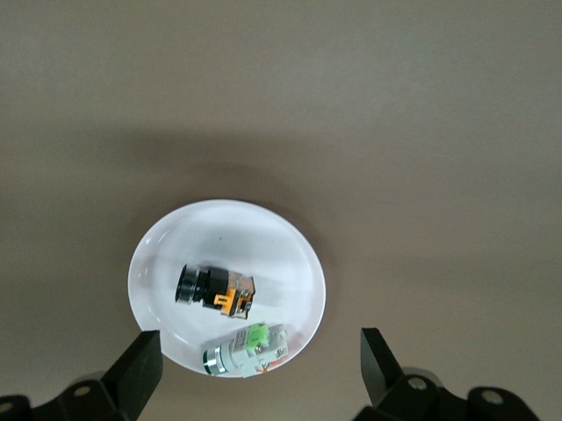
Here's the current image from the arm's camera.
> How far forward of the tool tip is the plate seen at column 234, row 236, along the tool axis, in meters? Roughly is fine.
0.16
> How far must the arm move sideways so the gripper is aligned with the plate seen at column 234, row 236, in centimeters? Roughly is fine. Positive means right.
-3
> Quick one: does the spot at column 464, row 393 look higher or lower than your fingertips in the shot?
lower
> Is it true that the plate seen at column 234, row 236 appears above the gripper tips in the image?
yes
